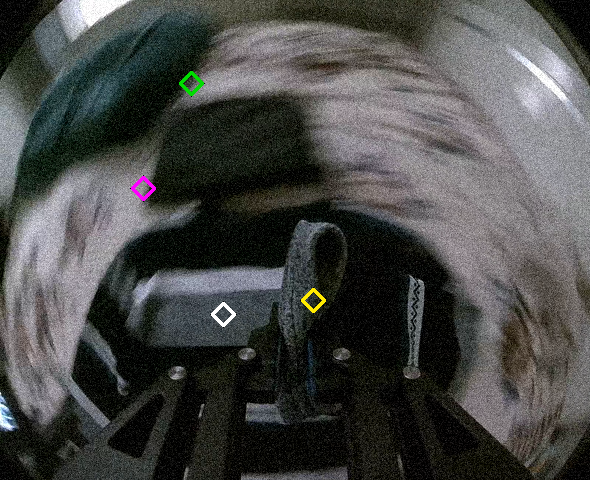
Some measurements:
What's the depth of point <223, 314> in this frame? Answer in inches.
8.5 inches

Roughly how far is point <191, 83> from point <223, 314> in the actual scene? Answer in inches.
19.5 inches

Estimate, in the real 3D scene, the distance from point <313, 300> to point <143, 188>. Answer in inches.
13.0 inches

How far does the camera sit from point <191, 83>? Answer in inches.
14.6 inches

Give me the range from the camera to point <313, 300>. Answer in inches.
4.0 inches

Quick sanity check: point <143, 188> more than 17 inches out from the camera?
no

